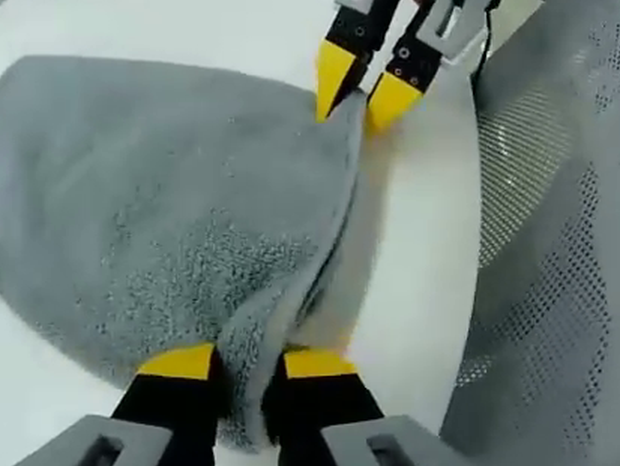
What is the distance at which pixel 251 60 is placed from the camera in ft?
0.72

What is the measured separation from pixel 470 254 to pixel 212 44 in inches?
9.92

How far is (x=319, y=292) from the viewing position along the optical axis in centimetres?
14.5

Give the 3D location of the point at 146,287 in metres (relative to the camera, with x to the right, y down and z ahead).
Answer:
(-0.074, 0.027, 0.131)

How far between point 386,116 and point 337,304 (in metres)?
0.10

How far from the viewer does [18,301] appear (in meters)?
0.12

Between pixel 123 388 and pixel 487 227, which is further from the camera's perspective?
pixel 487 227

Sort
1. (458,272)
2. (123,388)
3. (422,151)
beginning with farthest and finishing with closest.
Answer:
(422,151)
(458,272)
(123,388)

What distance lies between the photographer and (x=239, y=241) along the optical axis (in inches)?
5.57

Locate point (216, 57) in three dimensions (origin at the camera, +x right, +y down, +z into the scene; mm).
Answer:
(-71, -140, 219)

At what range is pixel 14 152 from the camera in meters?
0.15

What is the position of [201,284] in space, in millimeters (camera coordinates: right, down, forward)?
(-47, 23, 133)

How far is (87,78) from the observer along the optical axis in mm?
186

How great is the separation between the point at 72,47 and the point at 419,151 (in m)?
0.37

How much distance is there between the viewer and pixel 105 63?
195mm

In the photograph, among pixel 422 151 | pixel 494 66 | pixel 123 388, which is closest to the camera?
pixel 123 388

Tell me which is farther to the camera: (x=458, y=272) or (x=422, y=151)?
(x=422, y=151)

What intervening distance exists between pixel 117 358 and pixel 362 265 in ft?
0.40

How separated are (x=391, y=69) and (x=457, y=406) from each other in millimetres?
169

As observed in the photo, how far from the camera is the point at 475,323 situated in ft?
0.46

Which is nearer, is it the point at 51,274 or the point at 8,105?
the point at 51,274

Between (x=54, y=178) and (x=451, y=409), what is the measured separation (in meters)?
0.26

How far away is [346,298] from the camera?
0.14 metres
